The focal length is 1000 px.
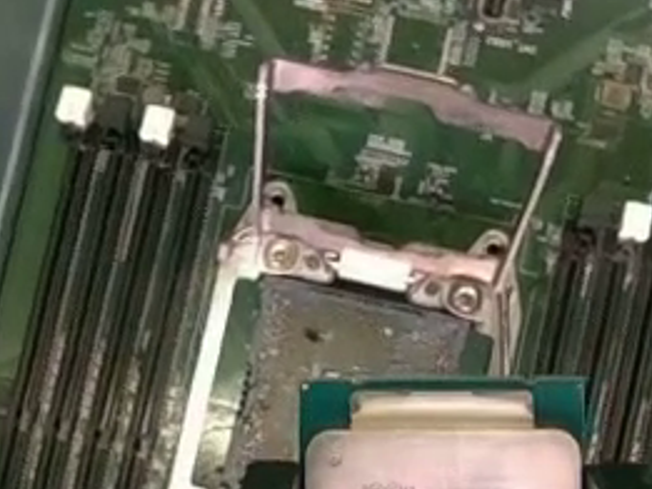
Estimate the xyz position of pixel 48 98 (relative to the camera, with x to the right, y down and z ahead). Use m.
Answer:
(-0.070, -0.037, 0.254)

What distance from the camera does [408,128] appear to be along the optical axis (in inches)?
9.69

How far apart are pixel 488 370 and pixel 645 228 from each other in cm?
5.3

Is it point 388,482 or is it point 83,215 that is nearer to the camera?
point 388,482

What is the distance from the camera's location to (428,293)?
24.5cm

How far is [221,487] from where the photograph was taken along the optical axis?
253 millimetres

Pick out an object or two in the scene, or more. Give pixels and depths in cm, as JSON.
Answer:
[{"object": "thin silvery-grey cpu cover", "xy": [405, 143], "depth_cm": 24.7}]

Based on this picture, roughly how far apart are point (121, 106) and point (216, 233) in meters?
0.040

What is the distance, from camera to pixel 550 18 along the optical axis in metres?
0.242

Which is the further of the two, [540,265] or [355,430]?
[540,265]

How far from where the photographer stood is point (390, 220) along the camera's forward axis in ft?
0.814

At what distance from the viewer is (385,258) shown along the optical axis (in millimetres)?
241

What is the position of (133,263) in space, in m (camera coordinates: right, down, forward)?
(-0.047, 0.004, 0.250)

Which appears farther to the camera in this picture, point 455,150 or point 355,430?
point 455,150

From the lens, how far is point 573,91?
24.3 centimetres

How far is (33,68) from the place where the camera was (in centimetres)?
24.5

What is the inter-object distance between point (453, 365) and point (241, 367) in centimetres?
5.2

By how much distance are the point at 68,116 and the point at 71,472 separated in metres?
0.089
